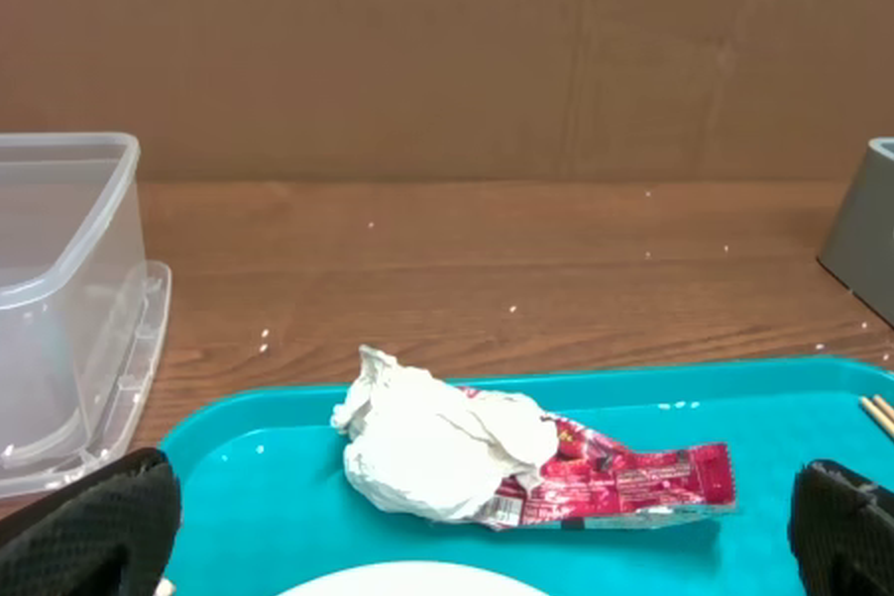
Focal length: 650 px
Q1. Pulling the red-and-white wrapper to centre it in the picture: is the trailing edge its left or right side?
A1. right

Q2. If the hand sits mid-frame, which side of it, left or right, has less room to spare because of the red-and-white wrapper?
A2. right

